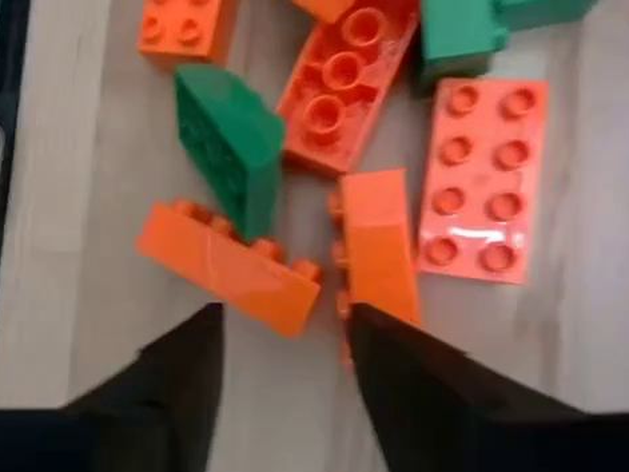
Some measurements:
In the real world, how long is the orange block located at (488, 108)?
Roughly 0.064 m
